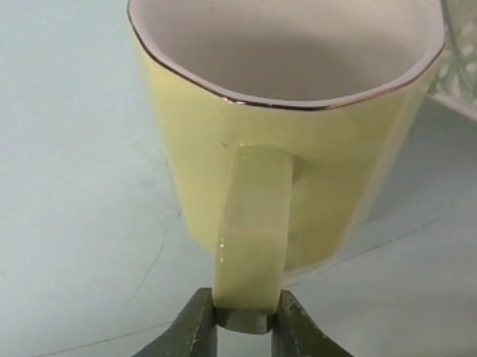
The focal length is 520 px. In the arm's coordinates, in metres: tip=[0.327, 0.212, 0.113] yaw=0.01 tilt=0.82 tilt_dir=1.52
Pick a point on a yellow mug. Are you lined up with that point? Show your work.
Yellow mug: at (283, 120)
Going straight down, the gripper lands at: (245, 301)
Offset right in the image ~ 0.008 m
Offset up in the image ~ 0.048 m
Image right, in the arm's axes = (cos(yaw), sin(yaw)) = (cos(0.01), sin(0.01)) = (1.000, 0.010)
Image up, in the arm's axes = (-sin(yaw), cos(yaw)) = (-0.010, 1.000)
Move = offset right * image right + offset up * image up = 0.008 * (1.000, 0.010) + 0.048 * (-0.010, 1.000) = (0.008, 0.048) m
Target = tip + move = (0.327, 0.212) + (0.008, 0.048) = (0.335, 0.260) m
Distance to move = sqrt(0.008**2 + 0.048**2) = 0.049 m
Lined up (within 0.02 m)? 0.049 >= 0.02, so no
